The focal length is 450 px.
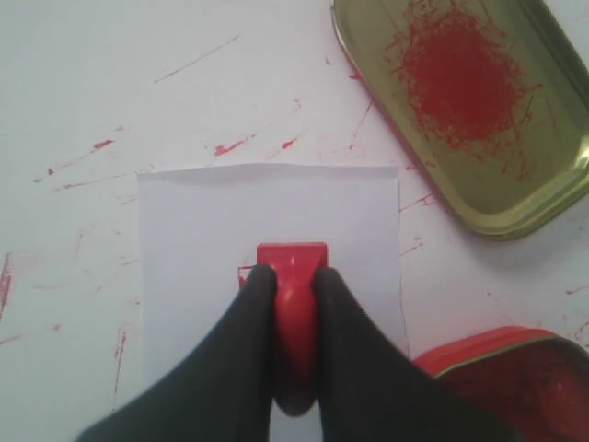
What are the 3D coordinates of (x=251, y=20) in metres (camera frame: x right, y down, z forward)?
(-0.018, -0.076, 0.192)

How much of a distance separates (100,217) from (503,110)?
0.576 feet

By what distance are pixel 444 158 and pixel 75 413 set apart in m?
0.179

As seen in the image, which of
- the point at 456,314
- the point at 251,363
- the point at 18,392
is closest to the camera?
the point at 251,363

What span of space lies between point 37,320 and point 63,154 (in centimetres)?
6.4

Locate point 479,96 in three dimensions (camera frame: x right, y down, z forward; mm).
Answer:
(81, -46, 200)

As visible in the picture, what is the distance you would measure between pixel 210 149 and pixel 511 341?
142 millimetres

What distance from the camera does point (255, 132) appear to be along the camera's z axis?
7.44 inches

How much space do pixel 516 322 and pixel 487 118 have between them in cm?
9.0

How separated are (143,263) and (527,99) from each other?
0.179 meters

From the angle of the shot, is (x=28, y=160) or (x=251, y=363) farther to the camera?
(x=28, y=160)

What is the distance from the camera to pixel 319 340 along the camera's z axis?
0.103 metres

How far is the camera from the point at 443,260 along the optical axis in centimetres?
19.7

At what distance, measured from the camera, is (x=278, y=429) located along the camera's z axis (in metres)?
0.182

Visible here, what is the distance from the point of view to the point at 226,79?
18.9cm

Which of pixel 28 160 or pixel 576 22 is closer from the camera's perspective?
pixel 28 160

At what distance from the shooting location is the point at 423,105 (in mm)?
196

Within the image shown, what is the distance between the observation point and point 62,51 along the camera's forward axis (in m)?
0.180

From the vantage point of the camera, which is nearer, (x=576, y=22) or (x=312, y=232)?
(x=312, y=232)

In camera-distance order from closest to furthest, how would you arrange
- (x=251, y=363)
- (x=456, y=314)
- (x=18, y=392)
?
(x=251, y=363) < (x=18, y=392) < (x=456, y=314)

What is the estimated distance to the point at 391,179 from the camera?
0.642ft

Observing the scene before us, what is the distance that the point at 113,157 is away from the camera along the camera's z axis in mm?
181

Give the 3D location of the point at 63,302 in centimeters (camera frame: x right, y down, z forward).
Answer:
(-8.8, 3.9, 17.5)
